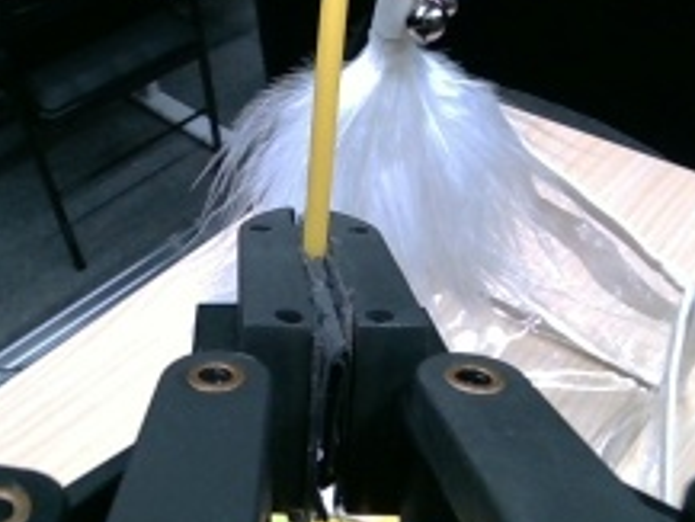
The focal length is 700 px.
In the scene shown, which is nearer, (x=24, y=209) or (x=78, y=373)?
(x=78, y=373)

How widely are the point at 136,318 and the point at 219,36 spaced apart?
1894mm

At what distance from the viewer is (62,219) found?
4.569 ft

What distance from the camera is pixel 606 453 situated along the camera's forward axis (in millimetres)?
463

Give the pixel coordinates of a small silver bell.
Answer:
[430,1]

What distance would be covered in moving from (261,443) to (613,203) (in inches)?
24.42

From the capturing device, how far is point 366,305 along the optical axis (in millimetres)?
86

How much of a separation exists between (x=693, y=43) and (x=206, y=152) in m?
1.120

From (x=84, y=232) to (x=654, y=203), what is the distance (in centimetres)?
129.2

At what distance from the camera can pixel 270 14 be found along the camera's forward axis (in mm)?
1663

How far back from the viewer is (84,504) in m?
0.063

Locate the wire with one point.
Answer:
[331, 40]

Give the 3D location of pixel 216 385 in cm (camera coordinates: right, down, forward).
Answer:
(-1.3, 1.3, 7.0)

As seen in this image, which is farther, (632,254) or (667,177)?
(667,177)

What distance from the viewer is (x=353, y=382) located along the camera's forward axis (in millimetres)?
83

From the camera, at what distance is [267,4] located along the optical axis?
65.06 inches

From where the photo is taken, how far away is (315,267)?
10.3 cm

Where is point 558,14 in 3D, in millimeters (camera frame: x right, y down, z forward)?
(345, -411, 1203)

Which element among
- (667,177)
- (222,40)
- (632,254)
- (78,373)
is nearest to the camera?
(632,254)

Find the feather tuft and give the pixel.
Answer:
[437,184]
